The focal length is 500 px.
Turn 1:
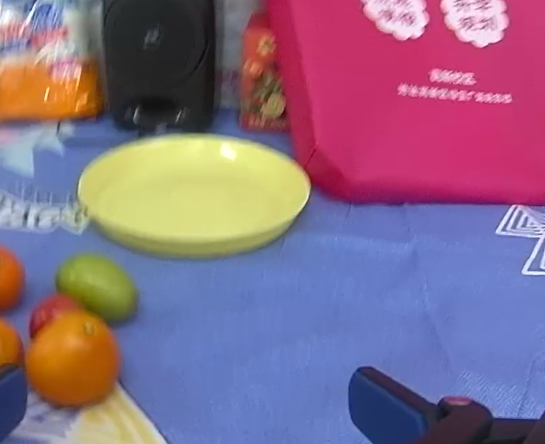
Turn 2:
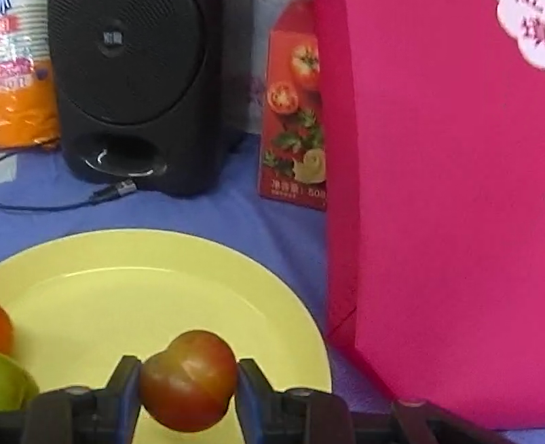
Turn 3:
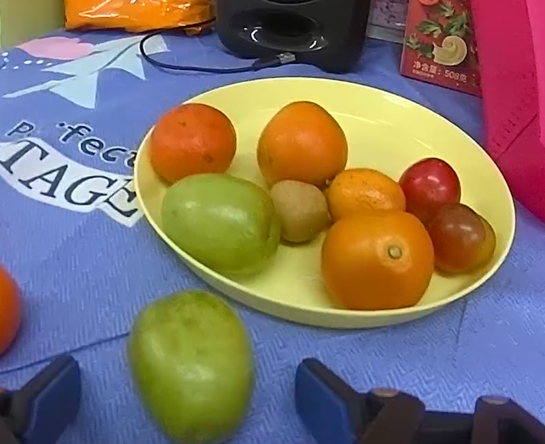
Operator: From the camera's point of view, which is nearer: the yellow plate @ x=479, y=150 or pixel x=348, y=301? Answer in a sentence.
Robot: Out of the yellow plate @ x=479, y=150 and pixel x=348, y=301, closest to the camera is pixel x=348, y=301.
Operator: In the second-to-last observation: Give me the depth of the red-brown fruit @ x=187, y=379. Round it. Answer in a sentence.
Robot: Relative to the camera, the red-brown fruit @ x=187, y=379 sits at a depth of 5 in.
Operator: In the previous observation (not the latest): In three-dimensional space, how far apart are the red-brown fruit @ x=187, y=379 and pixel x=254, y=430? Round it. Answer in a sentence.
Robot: Taking depth into account, the red-brown fruit @ x=187, y=379 and pixel x=254, y=430 are 1 in apart.
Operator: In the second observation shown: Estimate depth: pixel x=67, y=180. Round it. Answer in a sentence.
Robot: From the lens, pixel x=67, y=180 is about 14 in away.
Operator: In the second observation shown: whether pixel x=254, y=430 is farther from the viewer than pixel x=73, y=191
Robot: No
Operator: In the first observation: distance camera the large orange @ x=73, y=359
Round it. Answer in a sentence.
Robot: Judging by eye, the large orange @ x=73, y=359 is 7 in from the camera.
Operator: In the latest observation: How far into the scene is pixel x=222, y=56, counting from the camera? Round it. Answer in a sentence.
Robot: Pixel x=222, y=56 appears at a camera distance of 15 in.
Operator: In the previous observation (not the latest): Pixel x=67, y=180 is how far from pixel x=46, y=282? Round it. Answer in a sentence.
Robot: Taking depth into account, pixel x=46, y=282 and pixel x=67, y=180 are 5 in apart.
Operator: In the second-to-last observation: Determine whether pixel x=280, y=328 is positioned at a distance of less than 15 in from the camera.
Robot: Yes
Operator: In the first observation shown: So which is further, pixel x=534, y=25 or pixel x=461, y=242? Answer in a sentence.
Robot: Of pixel x=534, y=25 and pixel x=461, y=242, the one sitting further away is pixel x=534, y=25.
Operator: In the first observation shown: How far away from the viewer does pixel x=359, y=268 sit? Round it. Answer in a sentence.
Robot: The scene depth at pixel x=359, y=268 is 13 in.
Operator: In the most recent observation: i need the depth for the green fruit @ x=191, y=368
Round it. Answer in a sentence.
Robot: The green fruit @ x=191, y=368 sits 5 in from the camera.
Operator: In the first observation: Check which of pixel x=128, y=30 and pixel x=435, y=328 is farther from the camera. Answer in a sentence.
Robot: Comparing pixel x=435, y=328 and pixel x=128, y=30, the more distant object is pixel x=128, y=30.
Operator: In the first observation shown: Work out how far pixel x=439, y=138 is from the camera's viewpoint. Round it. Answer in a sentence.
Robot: Judging by eye, pixel x=439, y=138 is 17 in from the camera.
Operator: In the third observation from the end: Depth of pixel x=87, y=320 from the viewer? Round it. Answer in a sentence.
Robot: The distance between the lens and pixel x=87, y=320 is 8 in.
